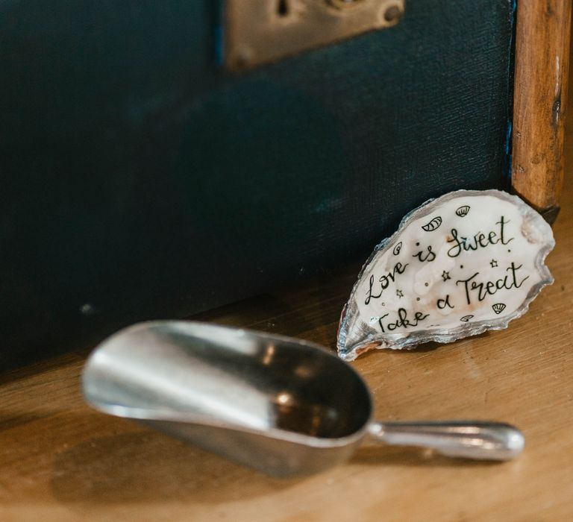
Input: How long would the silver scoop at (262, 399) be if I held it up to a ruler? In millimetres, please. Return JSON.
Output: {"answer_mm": 161}
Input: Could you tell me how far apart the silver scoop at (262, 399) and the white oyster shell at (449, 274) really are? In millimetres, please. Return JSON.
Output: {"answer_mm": 100}
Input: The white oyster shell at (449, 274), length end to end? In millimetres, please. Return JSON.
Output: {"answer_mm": 95}
